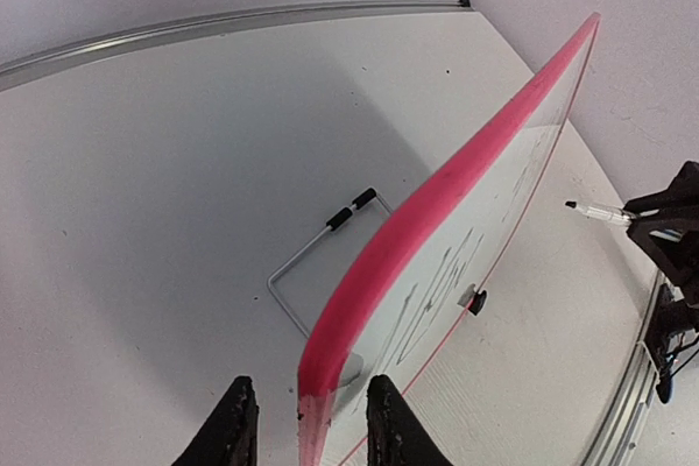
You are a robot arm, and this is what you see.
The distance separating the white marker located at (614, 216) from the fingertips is 21cm.
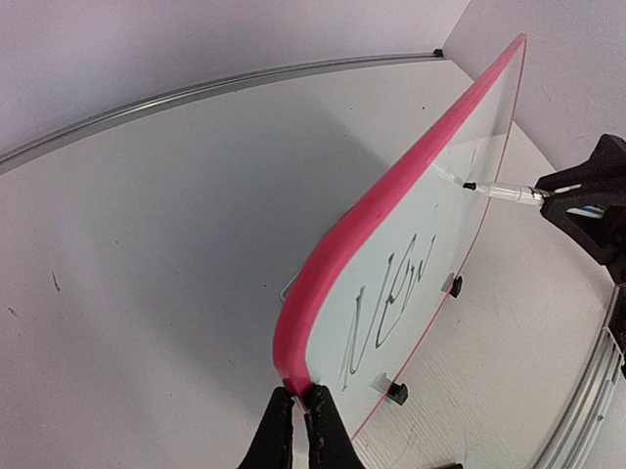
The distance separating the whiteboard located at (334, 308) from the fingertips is 4cm.
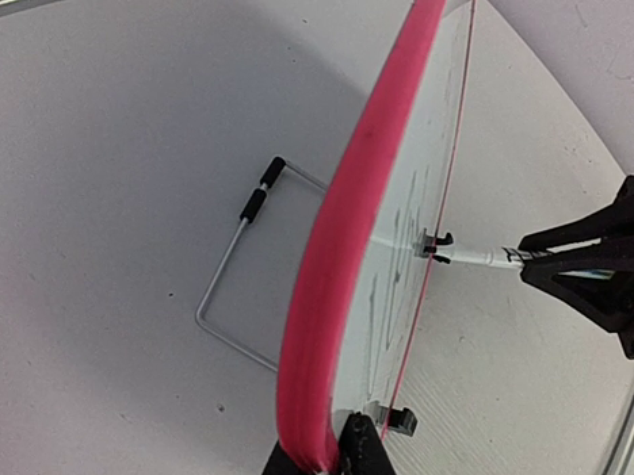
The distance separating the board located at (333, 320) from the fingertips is 6cm.
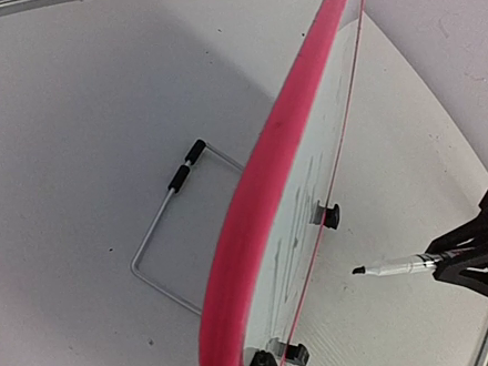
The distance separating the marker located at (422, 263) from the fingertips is 14cm.
